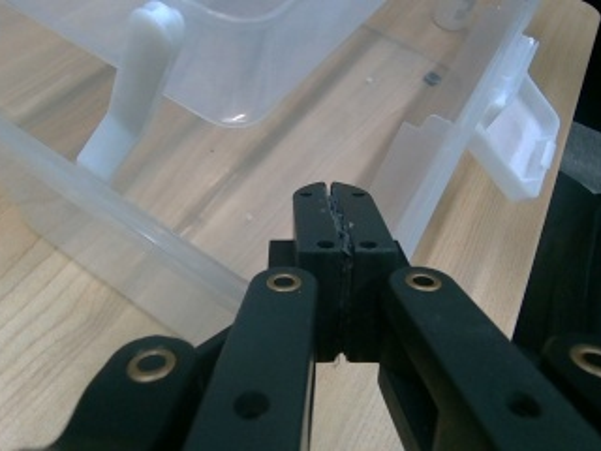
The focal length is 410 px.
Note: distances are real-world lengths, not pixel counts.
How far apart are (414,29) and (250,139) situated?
0.219 m

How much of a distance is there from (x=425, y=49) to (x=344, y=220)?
1.045ft

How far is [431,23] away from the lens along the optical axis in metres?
0.389

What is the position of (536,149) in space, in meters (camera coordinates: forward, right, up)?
(0.206, 0.119, 0.039)

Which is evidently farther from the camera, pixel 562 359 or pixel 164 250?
pixel 164 250

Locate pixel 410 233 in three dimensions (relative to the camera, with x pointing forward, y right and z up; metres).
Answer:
(0.111, 0.030, -0.002)

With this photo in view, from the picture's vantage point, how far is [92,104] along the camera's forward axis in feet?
0.850

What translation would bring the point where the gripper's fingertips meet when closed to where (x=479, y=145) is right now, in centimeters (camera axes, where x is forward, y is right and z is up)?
(6.5, 7.0, 4.3)

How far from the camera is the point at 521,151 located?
203mm

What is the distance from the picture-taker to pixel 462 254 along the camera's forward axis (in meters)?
0.244

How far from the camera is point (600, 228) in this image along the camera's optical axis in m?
0.307

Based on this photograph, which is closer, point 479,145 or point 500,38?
point 479,145

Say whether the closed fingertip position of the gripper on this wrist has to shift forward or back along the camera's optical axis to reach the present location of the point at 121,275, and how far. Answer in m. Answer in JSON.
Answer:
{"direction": "forward", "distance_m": 0.069}

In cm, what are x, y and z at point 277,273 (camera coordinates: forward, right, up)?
(8.1, -0.5, -1.0)

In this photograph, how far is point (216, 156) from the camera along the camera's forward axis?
252 mm

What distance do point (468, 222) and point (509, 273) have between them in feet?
0.128

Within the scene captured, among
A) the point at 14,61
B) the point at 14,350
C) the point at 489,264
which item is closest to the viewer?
the point at 14,350

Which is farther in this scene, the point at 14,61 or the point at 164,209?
the point at 14,61

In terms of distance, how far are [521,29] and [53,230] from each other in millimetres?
244

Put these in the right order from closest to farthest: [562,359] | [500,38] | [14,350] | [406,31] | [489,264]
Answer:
[562,359] < [14,350] < [500,38] < [489,264] < [406,31]

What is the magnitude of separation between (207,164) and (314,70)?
0.413ft

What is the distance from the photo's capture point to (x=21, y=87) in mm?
257

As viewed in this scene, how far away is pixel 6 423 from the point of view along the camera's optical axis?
0.161m

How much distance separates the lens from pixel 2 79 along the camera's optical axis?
0.846ft

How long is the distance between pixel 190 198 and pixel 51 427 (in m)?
0.125

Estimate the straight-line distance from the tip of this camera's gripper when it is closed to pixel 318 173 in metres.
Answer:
0.151

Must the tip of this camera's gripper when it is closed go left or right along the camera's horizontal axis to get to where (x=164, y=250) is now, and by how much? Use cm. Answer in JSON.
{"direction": "left", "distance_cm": 4.2}
